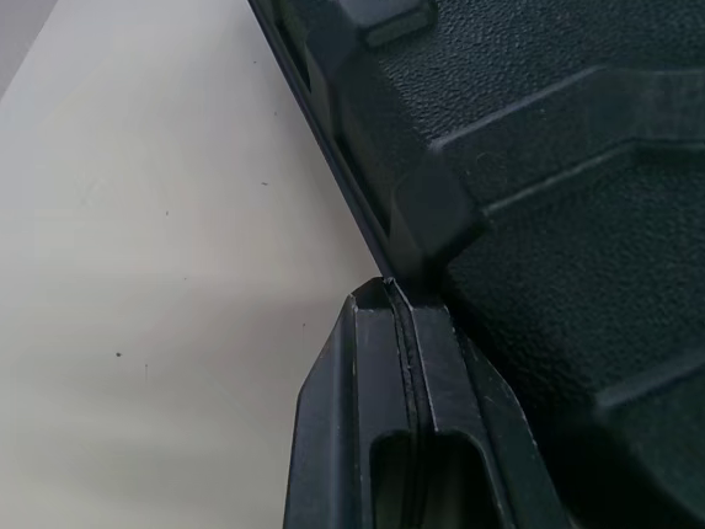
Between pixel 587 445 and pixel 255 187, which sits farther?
pixel 255 187

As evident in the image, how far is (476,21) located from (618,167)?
0.035m

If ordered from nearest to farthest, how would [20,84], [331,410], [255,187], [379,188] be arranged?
[331,410] → [379,188] → [255,187] → [20,84]

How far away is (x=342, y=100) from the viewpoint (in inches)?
3.50

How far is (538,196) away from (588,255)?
0.011m

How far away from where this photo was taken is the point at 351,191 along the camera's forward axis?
0.356 feet

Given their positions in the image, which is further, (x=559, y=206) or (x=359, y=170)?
(x=359, y=170)

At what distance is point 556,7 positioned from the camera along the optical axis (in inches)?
3.24

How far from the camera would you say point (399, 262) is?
0.088 m

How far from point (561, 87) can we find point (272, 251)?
9.2 cm

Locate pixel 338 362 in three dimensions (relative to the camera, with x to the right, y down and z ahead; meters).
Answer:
(-0.002, 0.014, 0.068)

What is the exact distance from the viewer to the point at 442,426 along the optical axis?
59 millimetres

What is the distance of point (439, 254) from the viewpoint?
7.6cm

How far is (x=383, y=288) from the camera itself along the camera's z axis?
0.262ft

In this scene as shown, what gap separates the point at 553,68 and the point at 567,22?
1.0 cm

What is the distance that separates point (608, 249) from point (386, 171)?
0.118 feet

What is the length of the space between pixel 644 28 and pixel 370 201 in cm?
5.2

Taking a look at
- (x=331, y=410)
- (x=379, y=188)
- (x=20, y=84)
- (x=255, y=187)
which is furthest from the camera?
(x=20, y=84)

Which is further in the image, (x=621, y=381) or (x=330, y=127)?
(x=330, y=127)

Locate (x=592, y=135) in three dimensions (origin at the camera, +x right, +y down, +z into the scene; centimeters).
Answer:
(3.5, -1.9, 7.1)

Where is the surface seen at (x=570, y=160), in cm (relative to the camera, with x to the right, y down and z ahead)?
(3.2, -1.5, 7.1)

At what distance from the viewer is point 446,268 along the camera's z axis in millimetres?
77

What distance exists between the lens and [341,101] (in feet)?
0.295
